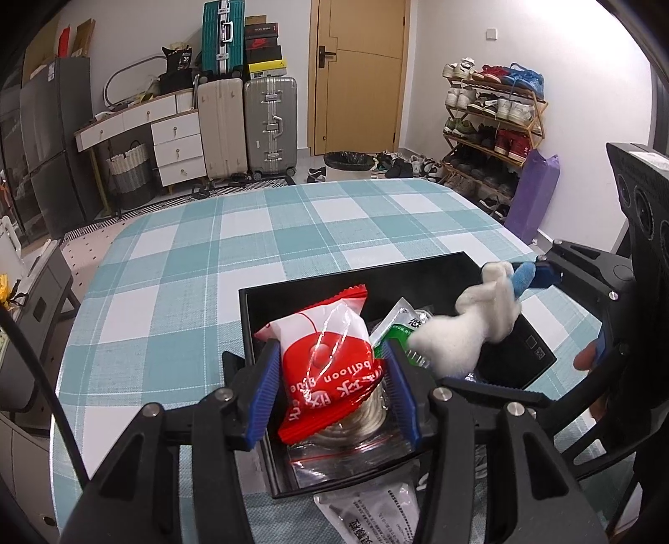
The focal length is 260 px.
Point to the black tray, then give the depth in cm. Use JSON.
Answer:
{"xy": [259, 318], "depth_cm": 16.5}

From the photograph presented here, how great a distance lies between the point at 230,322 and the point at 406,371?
0.609 feet

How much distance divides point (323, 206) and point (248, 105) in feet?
4.698

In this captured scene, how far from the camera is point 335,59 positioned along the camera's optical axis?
61.91 inches

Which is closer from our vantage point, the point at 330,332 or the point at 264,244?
the point at 330,332

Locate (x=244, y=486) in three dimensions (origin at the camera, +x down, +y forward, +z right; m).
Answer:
(0.137, 0.121, -0.058)

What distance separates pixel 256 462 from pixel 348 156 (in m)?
1.335

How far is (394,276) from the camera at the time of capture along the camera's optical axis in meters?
0.188

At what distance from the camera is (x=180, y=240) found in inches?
12.94

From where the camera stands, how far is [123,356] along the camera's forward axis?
0.180m

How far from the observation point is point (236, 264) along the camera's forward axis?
11.47 inches

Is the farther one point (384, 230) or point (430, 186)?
point (430, 186)

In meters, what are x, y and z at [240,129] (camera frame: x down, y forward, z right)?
(-0.969, 1.395, -0.603)

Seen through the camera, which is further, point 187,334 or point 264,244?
point 264,244

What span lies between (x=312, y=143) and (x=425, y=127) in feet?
3.403

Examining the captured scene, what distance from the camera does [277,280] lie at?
0.274 meters

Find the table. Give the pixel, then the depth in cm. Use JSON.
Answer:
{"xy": [187, 272], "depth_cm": 27.7}

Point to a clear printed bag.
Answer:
(372, 514)

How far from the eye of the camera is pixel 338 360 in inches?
4.47

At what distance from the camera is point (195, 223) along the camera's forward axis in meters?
0.366
